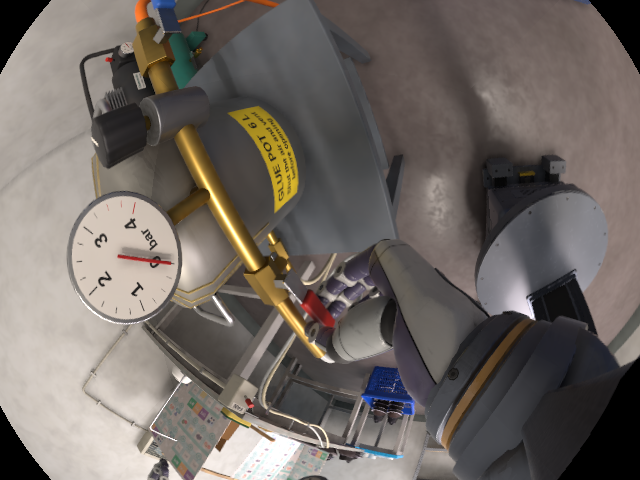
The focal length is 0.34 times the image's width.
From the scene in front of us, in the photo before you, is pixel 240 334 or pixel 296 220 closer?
pixel 296 220

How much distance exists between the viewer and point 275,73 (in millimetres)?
214

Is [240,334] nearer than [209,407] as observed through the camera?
No

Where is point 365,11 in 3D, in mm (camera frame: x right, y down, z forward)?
(127, -638, 354)

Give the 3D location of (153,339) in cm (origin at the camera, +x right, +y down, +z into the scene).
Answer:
(-90.0, 53.8, 84.3)

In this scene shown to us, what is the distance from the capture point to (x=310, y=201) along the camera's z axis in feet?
1.042

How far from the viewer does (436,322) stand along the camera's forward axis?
6.6 cm

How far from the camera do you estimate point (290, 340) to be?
1.913 ft

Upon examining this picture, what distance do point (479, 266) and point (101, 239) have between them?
61.9cm

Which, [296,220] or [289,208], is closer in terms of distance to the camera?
[289,208]

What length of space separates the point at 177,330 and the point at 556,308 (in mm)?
1949

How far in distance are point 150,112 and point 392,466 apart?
387.8cm

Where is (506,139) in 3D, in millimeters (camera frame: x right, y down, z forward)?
(542, -292, 417)

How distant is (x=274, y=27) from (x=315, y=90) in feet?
0.356

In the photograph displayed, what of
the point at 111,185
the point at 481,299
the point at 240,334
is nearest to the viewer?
the point at 111,185

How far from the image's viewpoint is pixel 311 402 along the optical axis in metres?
2.494

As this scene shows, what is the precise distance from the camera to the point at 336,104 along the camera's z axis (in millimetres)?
218

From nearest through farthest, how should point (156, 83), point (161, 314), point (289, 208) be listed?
point (156, 83), point (289, 208), point (161, 314)

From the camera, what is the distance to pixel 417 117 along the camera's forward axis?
1.670 feet

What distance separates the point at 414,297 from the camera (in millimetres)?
81

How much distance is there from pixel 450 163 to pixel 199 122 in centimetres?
65.9

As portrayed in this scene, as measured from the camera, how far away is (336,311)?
0.626 ft
